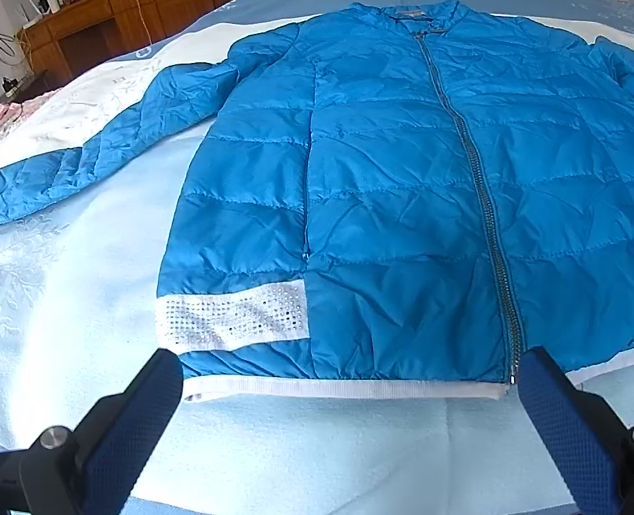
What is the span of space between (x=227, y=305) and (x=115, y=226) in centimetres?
17.8

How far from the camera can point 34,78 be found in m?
1.825

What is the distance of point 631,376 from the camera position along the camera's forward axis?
0.197 metres

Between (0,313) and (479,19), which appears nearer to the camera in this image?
(0,313)

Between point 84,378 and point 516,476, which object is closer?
point 516,476

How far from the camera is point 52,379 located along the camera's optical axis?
9.99 inches

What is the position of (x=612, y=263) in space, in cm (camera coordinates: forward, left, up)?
(21.6, -19.1, -0.6)

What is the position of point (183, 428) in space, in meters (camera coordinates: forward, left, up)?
(0.219, 0.080, -0.101)

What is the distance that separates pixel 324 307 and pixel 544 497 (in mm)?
167

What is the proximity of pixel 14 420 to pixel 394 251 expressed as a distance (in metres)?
0.314

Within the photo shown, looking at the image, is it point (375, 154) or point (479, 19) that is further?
point (479, 19)

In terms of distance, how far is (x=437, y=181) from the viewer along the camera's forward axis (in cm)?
27.5

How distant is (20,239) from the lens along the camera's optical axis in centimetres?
36.9

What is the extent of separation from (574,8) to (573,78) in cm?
43.4

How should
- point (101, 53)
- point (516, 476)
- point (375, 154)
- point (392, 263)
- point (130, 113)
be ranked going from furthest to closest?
point (101, 53) > point (130, 113) > point (375, 154) > point (392, 263) > point (516, 476)

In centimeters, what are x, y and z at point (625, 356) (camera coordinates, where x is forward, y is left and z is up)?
(19.0, -18.4, -6.2)

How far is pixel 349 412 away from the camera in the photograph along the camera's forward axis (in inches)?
8.32

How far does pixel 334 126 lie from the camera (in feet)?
1.066

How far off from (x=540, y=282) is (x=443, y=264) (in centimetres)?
6.2

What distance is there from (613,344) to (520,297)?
0.221ft

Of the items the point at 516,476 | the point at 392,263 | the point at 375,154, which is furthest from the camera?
the point at 375,154

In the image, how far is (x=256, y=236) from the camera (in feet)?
0.864

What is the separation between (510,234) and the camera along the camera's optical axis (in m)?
0.244
